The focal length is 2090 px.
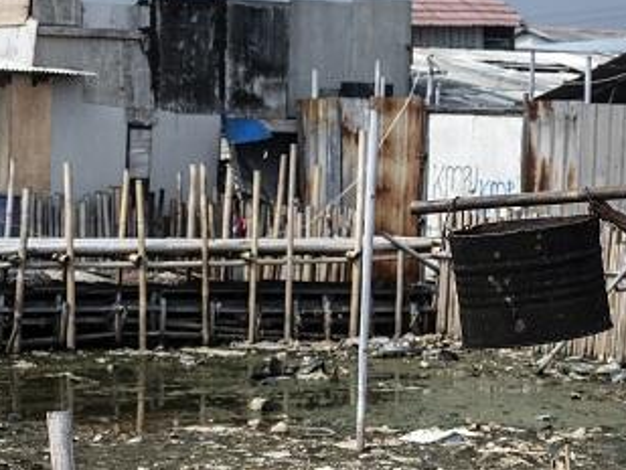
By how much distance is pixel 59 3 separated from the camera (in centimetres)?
2815

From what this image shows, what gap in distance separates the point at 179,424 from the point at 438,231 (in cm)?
767

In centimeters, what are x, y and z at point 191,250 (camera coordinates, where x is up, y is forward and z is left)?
(-17, 2340, 135)

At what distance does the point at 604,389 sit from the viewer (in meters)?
19.8

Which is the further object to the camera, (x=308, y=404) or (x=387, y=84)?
(x=387, y=84)

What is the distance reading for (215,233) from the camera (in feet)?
86.6

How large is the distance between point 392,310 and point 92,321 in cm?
356

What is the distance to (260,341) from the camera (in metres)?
23.5

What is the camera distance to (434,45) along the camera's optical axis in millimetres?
42313

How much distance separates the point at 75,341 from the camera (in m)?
22.9

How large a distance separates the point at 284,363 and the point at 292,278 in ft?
6.54

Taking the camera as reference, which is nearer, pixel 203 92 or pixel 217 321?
pixel 217 321

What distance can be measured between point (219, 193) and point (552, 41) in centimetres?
1846

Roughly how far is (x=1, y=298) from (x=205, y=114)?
7129 millimetres

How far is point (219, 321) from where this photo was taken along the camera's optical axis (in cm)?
2362

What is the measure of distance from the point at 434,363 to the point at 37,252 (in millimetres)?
4392

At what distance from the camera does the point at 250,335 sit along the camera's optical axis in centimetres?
2336

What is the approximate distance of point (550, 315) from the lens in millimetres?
9216

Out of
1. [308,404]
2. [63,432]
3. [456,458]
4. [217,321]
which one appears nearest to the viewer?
[63,432]

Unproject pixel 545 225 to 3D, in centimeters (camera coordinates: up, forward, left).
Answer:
(4, 921, -103)

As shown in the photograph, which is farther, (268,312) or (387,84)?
(387,84)

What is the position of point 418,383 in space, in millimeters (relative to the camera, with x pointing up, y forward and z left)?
(-1478, 20675, -1043)

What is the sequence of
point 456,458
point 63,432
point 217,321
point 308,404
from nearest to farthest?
point 63,432, point 456,458, point 308,404, point 217,321
